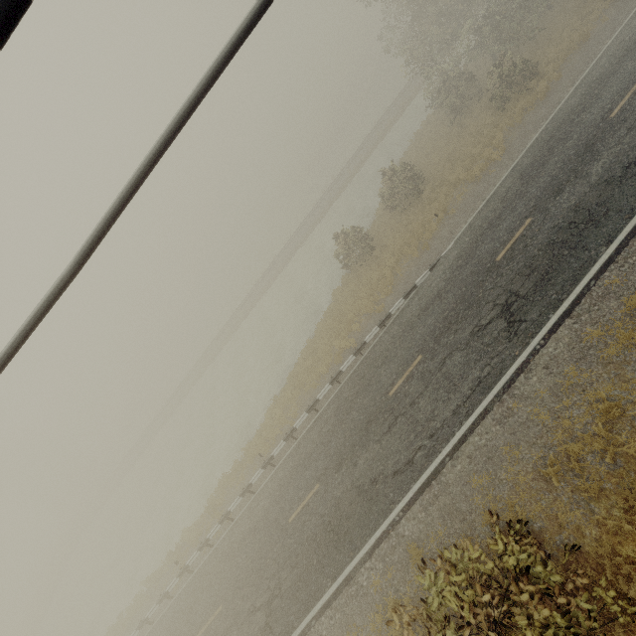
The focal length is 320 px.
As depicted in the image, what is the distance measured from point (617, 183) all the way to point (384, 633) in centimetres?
1664

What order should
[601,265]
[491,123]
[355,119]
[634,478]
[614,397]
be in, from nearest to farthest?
[634,478]
[614,397]
[601,265]
[491,123]
[355,119]

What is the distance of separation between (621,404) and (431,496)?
5877mm

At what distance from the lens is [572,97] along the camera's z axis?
52.2 feet

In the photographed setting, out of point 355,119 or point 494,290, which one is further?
point 355,119

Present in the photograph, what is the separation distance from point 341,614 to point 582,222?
16006mm

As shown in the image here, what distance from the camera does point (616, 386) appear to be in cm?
834

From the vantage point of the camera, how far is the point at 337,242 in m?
22.8

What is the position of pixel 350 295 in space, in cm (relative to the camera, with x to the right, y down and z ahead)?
(231, -160, 2270)

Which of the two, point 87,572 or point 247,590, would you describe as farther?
point 87,572

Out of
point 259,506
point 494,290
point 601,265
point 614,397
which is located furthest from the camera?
point 259,506

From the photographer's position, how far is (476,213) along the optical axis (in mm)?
16750

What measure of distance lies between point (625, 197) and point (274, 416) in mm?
20199

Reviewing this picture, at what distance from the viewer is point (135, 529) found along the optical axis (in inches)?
1266

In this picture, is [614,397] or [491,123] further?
[491,123]

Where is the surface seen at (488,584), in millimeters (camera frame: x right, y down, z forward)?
(3147, 4926, 5871)

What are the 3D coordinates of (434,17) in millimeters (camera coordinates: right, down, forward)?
(8250, -21240, 22469)

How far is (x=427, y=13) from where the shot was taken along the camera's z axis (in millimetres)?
22734

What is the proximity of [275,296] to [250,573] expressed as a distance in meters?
29.2

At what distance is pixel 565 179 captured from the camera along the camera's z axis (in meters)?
13.2

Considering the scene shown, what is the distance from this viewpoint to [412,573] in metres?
9.59
